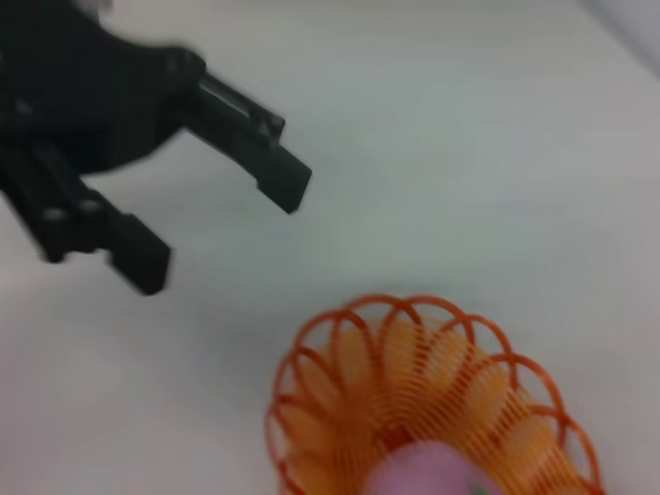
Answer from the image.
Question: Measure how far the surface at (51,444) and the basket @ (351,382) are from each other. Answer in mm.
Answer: roughly 151 mm

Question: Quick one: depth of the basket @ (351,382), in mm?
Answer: roughly 312 mm

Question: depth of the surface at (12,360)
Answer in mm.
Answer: roughly 343 mm

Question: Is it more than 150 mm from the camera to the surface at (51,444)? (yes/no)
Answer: yes

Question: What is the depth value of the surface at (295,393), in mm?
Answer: roughly 309 mm

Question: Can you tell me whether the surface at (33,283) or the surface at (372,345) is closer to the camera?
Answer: the surface at (372,345)

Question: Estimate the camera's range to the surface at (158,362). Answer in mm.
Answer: roughly 338 mm

